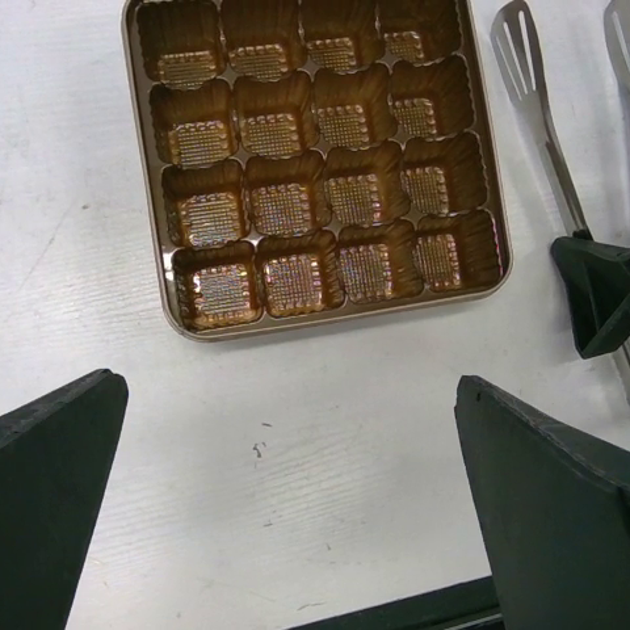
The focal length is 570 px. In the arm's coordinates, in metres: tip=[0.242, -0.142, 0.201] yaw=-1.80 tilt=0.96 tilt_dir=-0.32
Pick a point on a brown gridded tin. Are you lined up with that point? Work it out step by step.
Brown gridded tin: at (331, 219)
Spot straight below the gripper: (259, 371)
Error right in the image ≈ 0.040 m
Error up in the image ≈ 0.089 m
Image right, in the arm's axes = (cos(yaw), sin(yaw)) = (cos(-1.80), sin(-1.80)) = (-0.227, -0.974)
Image up, in the arm's axes = (-sin(yaw), cos(yaw)) = (0.974, -0.227)
Move = error right × image right + error up × image up = 0.040 × (-0.227, -0.974) + 0.089 × (0.974, -0.227) = (0.078, -0.059) m
Goal = tip + move = (0.242, -0.142) + (0.078, -0.059) = (0.320, -0.201) m
Distance to move = √(0.078² + (-0.059)²) = 0.098 m
Lined up (within 0.02 m)? 0.098 ≥ 0.02, so no
